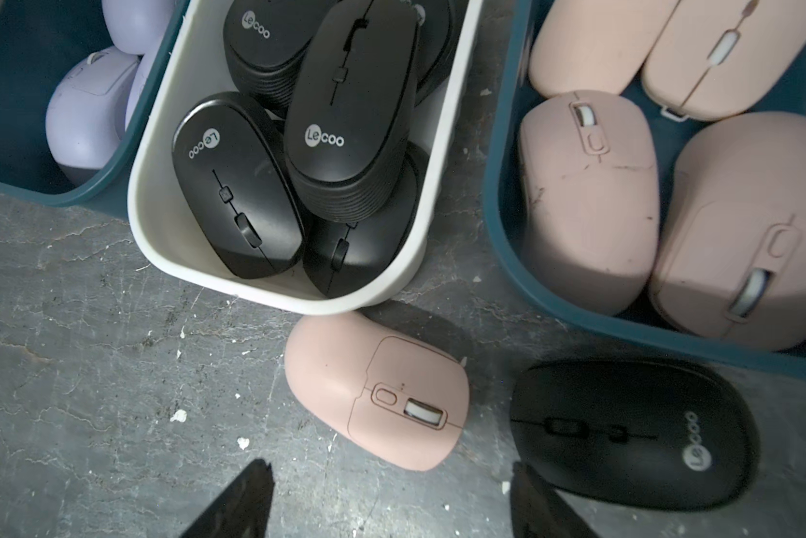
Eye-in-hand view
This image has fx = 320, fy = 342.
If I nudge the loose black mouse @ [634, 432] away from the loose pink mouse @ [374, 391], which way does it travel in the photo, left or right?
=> right
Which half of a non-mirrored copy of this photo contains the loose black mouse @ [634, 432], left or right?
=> right
